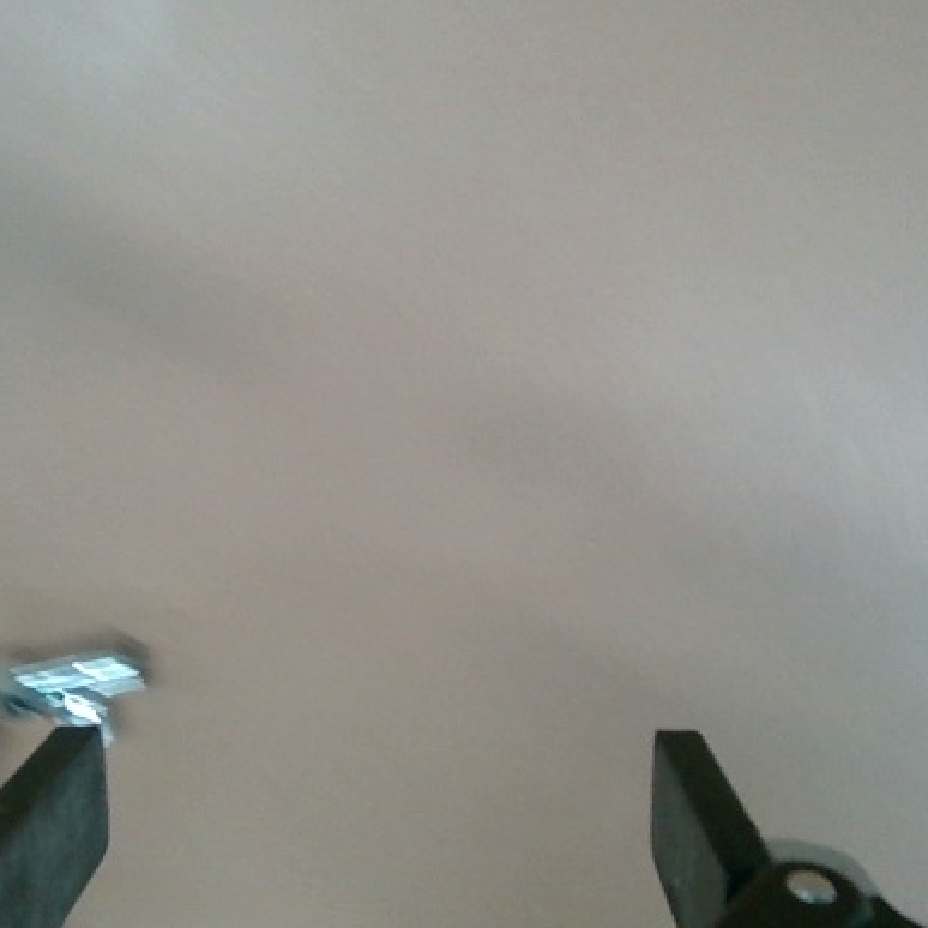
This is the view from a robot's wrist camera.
Q1. how far is the hand from the small silver metal fitting at [73, 679] at the finger tips
Report lengths in cm. Leave out the unit.
A1. 26.0

